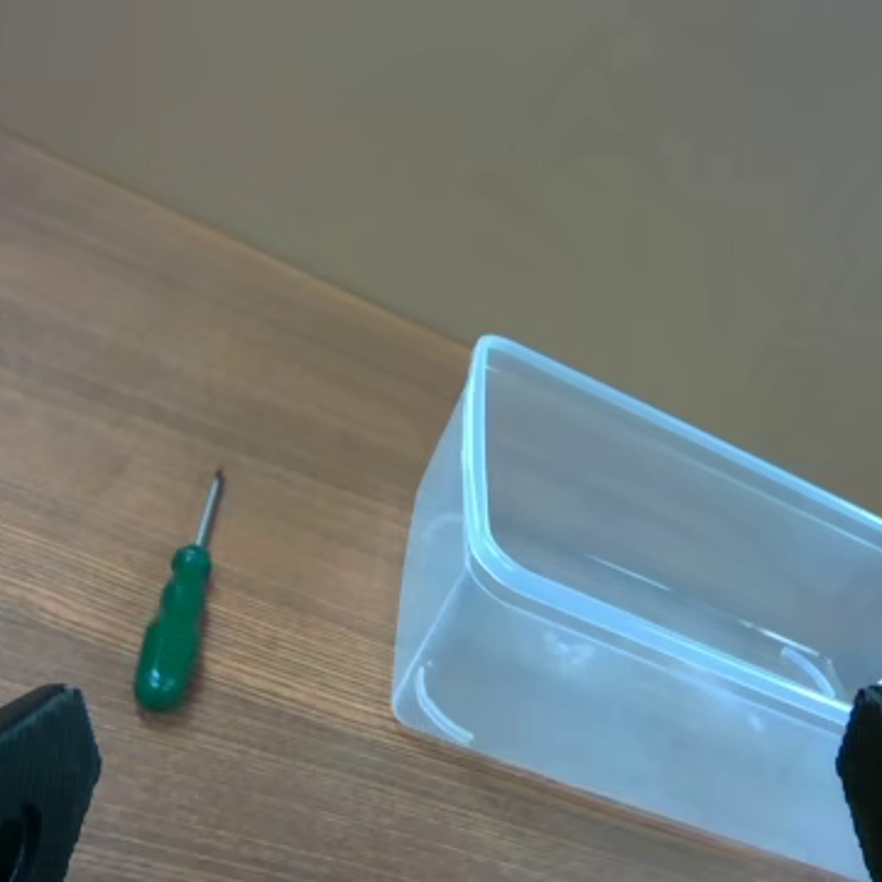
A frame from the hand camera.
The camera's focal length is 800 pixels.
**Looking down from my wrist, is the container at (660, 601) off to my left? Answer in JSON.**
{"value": false}

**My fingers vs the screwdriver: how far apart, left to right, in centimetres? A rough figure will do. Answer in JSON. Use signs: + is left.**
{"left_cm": 10}

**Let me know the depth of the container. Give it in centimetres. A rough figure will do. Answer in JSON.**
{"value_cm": 45}

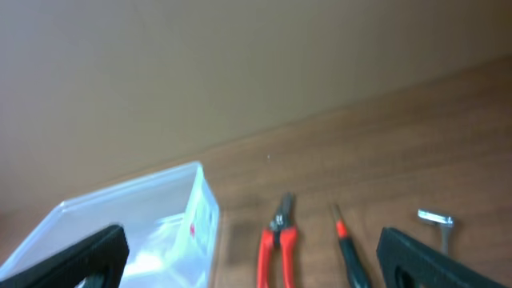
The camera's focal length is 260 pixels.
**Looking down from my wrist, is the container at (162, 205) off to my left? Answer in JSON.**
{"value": true}

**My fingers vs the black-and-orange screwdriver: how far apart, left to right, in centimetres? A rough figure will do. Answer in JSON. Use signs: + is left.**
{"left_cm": -11}

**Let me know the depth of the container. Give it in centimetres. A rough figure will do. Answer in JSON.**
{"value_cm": 46}

